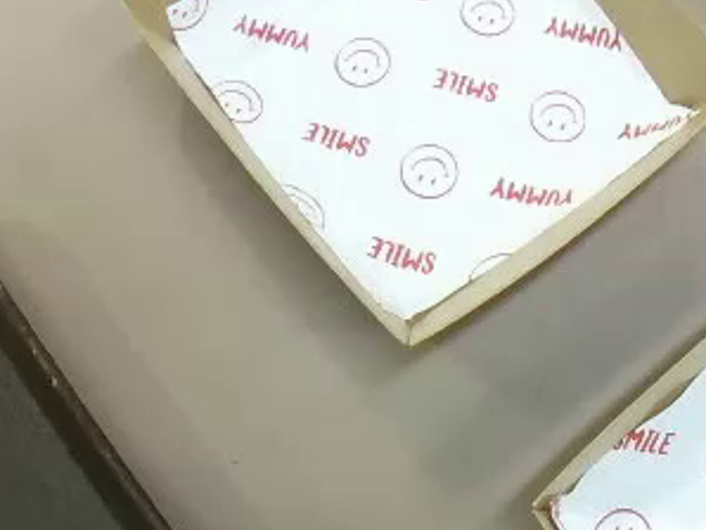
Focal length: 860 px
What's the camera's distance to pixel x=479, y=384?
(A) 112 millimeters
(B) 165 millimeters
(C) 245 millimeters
C
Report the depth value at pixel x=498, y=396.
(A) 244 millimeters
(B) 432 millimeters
A
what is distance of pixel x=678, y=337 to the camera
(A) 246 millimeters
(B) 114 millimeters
A
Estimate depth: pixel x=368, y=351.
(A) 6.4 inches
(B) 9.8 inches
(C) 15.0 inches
B
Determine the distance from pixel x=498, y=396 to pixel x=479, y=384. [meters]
0.007 meters
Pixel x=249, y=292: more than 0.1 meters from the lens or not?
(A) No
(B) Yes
B
